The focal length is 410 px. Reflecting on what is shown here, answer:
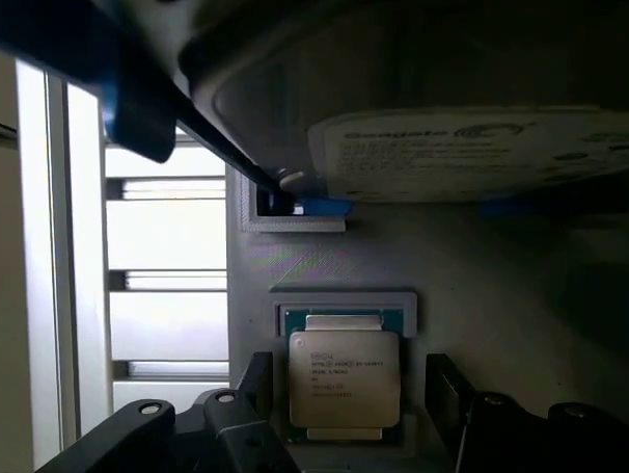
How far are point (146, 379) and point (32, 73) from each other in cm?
13.8

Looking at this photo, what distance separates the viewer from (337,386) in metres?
0.150

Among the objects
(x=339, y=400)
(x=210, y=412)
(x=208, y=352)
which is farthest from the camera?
(x=208, y=352)

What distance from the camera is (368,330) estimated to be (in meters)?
0.151

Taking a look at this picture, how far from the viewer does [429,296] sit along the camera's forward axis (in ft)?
0.533

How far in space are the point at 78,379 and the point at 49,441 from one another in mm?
29

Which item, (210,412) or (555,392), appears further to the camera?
(555,392)

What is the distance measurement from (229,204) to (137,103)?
12.9cm

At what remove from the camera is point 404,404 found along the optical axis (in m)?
0.158

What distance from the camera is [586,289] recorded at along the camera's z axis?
0.524 ft

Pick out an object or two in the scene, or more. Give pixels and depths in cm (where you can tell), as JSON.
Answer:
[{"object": "cpu", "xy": [344, 379], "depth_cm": 15.0}, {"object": "hard drive", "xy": [473, 159]}, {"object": "holder", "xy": [407, 301], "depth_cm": 15.1}]

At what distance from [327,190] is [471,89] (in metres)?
0.083

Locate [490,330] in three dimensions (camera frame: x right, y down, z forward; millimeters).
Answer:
(71, 38, 162)

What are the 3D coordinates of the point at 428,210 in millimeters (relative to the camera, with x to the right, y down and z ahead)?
(45, -10, 162)

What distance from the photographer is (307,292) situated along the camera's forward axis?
0.156 metres

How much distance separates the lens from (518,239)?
6.32 inches

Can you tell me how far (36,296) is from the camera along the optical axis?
17.3cm

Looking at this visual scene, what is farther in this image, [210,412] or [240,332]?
[240,332]
